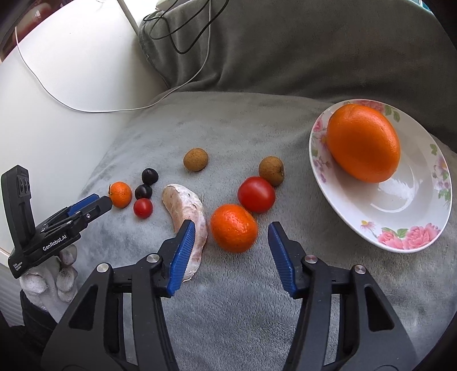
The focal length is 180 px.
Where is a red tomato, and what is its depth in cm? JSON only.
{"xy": [256, 193], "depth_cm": 14.4}
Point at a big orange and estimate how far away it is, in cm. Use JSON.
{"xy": [234, 227], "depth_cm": 12.3}
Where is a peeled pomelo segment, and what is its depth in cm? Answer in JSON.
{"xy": [181, 202], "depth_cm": 16.0}
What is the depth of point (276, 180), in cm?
15.8
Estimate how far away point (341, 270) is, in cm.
6.6
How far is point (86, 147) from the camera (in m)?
0.284
